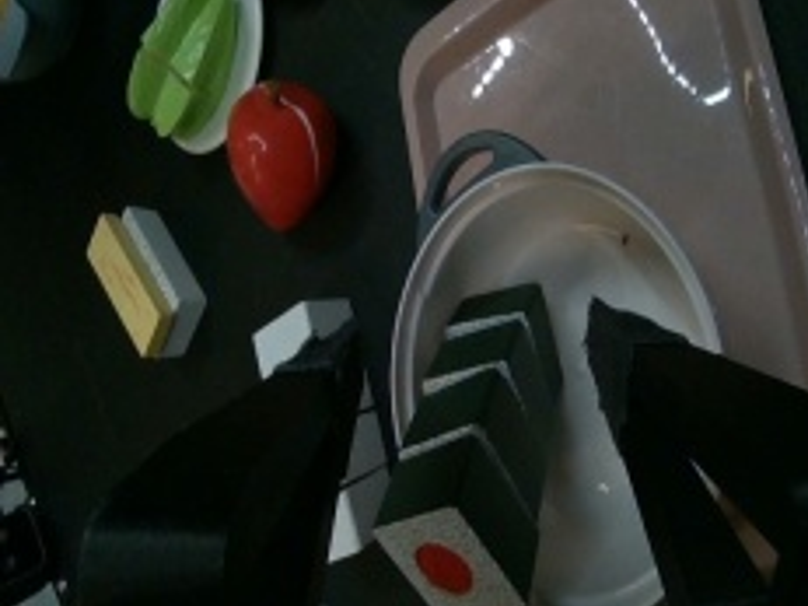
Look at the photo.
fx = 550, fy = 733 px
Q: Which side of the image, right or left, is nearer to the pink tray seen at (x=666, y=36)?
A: Right.
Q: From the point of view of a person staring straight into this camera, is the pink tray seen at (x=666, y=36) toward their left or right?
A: Left.
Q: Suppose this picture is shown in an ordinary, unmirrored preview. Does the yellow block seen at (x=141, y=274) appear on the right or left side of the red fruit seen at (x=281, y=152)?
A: Left.
